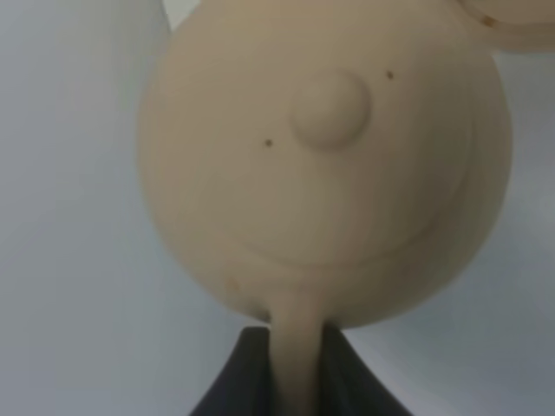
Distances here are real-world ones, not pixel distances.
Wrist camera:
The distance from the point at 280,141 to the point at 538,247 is 11.3 cm.
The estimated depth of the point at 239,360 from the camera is 10.1 cm.
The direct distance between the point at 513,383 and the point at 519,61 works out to 11.9 cm.
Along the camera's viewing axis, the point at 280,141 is 12.1 cm out.
